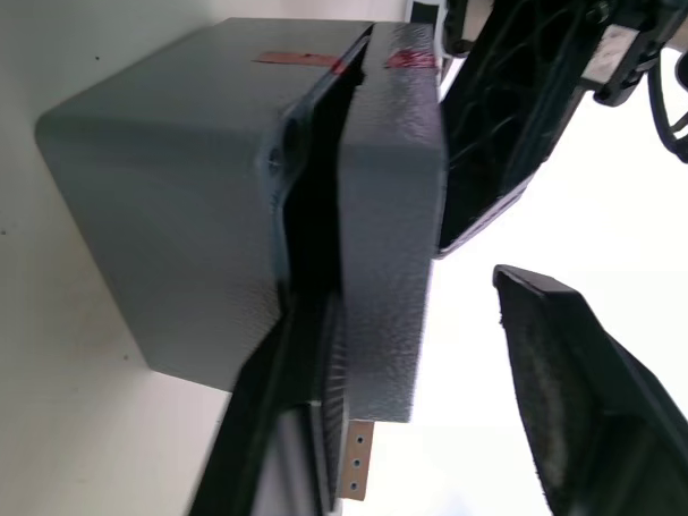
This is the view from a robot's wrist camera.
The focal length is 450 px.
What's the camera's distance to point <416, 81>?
3.5 inches.
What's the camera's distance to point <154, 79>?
3.4 inches.
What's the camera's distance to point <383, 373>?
3.9 inches.
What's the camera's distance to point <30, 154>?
3.1 inches.
